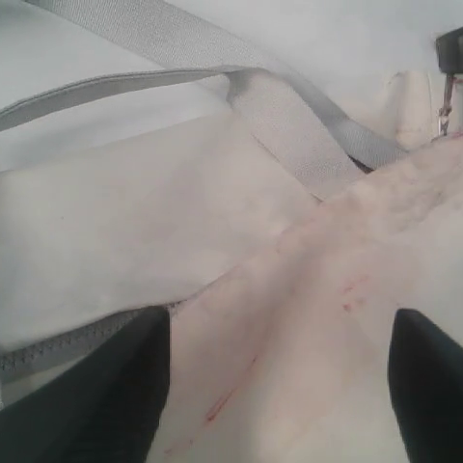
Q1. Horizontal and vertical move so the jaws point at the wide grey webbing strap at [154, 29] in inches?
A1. 3.3 to the left, 2.9 up

